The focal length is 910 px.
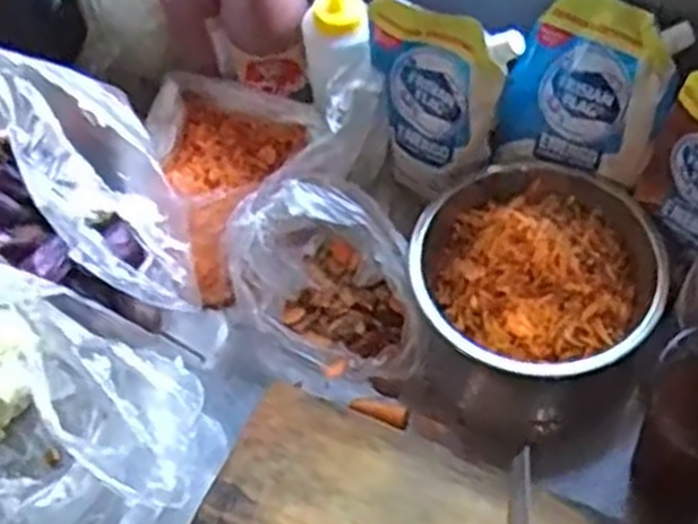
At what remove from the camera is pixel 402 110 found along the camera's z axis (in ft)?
2.367

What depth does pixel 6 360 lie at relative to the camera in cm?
64.9

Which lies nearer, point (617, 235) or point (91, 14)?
point (617, 235)

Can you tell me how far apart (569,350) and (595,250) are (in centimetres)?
8.6

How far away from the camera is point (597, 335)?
2.190 feet

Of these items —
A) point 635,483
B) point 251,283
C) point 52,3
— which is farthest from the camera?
point 52,3

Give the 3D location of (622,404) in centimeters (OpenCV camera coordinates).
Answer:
(22.6, 11.7, 72.4)

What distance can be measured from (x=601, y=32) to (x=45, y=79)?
409 mm

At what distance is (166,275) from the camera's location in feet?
2.300

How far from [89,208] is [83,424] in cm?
16.6

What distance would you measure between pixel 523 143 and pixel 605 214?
0.089 m

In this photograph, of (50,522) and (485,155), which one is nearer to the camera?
(50,522)

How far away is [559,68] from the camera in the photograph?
702mm

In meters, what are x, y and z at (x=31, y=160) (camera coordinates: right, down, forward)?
(-0.218, -0.069, 0.659)

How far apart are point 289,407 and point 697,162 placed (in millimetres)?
349

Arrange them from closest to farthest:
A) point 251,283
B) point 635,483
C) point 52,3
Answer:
1. point 635,483
2. point 251,283
3. point 52,3

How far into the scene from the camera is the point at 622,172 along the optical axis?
69.9 centimetres

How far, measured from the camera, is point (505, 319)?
671 mm

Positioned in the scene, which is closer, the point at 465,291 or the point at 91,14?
the point at 465,291

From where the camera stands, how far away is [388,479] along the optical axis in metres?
0.642

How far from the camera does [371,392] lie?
0.693 meters

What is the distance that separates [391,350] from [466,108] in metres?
0.193

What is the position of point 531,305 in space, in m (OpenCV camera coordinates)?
(0.135, 0.032, 0.660)
